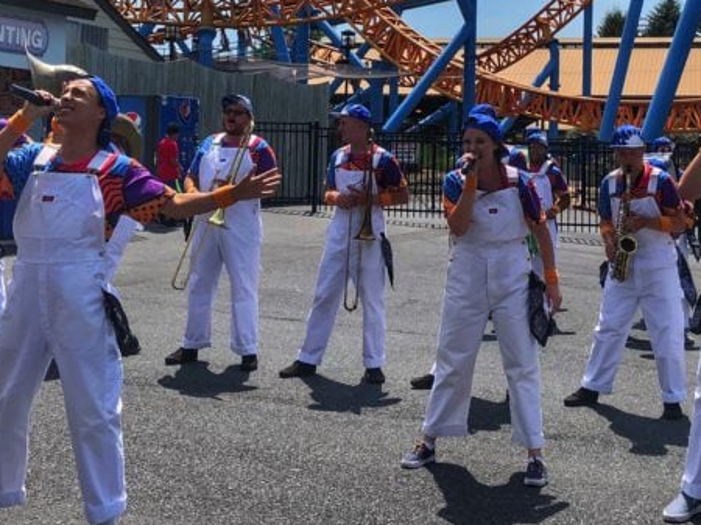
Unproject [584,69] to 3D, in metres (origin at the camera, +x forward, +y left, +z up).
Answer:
(37.20, -8.73, 7.17)

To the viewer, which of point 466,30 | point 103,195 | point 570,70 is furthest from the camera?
point 570,70

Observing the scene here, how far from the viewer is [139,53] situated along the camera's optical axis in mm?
22472

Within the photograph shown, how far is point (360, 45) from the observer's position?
32.9 metres

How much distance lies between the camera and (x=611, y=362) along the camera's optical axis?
271 inches

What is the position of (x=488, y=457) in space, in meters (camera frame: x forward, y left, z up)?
(5.70, -0.76, -1.04)

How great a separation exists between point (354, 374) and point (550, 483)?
2.68 meters

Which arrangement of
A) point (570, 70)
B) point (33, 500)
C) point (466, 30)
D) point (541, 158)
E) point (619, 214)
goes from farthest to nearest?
point (570, 70) > point (466, 30) > point (541, 158) > point (619, 214) > point (33, 500)

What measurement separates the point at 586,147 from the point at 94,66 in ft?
31.9

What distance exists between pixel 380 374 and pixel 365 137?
1.69 metres

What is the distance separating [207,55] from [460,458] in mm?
26501

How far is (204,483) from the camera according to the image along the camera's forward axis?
5.23 metres

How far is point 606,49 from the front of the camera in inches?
2082

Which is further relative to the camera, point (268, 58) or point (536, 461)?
point (268, 58)

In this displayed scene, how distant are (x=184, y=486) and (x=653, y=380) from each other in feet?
12.9

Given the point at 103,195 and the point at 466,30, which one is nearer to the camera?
the point at 103,195

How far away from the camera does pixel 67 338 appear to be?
409 centimetres

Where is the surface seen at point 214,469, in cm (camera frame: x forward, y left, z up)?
(545, 68, -103)

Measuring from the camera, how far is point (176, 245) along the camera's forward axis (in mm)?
15661

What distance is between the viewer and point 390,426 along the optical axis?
20.7ft

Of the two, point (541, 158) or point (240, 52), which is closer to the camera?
point (541, 158)

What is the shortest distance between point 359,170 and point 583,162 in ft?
42.6

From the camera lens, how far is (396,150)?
28.2 meters
